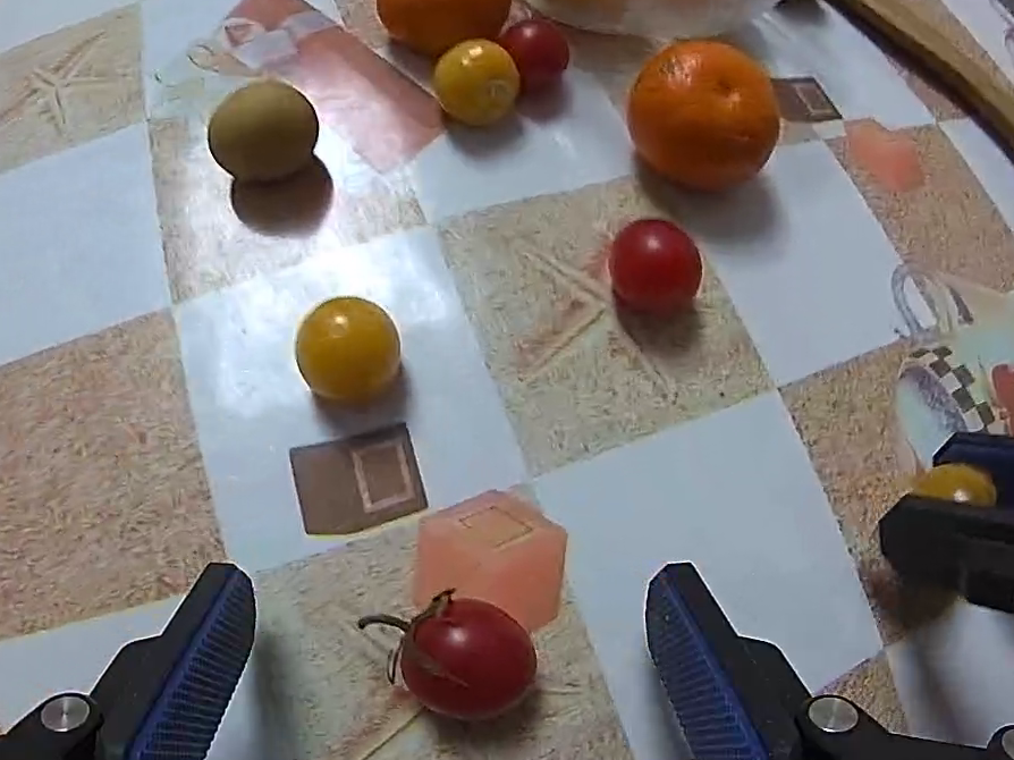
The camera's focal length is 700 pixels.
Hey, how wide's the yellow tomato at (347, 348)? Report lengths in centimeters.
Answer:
Probably around 2.1 centimeters.
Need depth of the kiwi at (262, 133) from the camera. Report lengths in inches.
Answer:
About 5.9 inches from the camera.
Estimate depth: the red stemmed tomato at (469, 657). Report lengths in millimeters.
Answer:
The red stemmed tomato at (469, 657) sits about 110 millimeters away.
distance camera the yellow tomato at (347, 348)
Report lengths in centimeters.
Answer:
Roughly 13.3 centimeters from the viewpoint.
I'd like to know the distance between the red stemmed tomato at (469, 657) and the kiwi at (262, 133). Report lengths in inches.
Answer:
~4.7 inches
